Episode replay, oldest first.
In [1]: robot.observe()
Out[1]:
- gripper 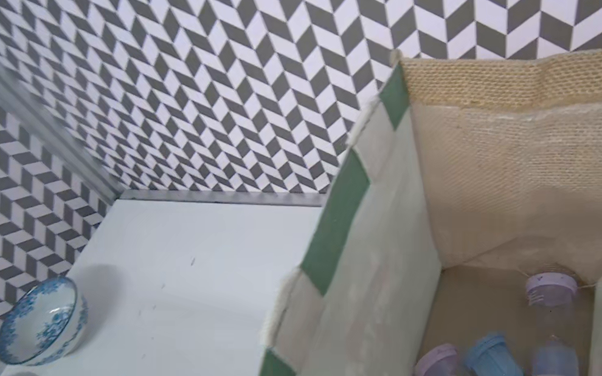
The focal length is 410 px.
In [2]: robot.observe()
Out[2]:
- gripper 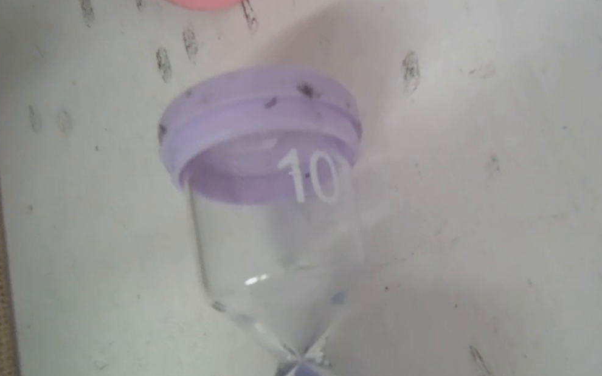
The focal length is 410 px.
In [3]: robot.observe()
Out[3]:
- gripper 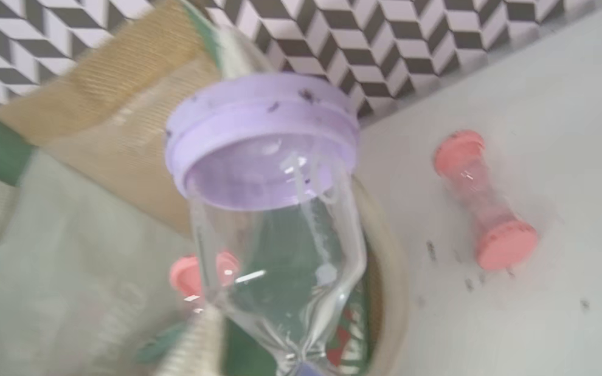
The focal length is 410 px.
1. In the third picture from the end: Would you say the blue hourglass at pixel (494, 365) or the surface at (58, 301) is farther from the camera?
surface at (58, 301)
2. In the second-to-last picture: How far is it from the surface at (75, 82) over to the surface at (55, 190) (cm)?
3.5
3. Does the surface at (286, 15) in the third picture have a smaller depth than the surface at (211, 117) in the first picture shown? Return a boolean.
true
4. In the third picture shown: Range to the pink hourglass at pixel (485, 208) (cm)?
31.0
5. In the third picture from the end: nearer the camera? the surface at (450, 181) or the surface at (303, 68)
surface at (450, 181)
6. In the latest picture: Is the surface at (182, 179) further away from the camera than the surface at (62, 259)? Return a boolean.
false
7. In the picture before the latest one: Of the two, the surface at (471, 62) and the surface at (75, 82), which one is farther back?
surface at (75, 82)
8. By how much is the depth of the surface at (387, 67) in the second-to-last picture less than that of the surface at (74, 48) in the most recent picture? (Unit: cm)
27.1
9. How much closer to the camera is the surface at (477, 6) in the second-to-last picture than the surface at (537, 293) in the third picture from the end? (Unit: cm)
23.1
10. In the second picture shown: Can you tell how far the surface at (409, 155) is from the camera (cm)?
10.9
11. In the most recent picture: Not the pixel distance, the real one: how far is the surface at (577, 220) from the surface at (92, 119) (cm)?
33.8
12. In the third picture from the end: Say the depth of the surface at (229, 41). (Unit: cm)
42.5
